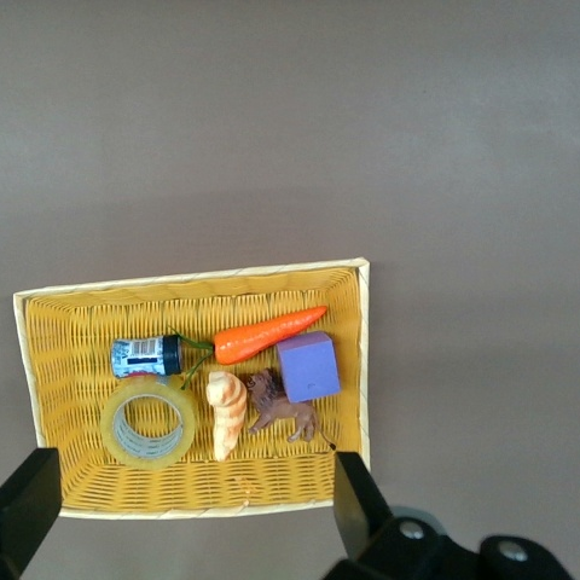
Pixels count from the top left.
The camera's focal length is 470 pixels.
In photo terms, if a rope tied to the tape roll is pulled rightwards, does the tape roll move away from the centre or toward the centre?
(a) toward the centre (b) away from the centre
(a)
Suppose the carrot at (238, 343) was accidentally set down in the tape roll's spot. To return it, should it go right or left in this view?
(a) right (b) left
(a)
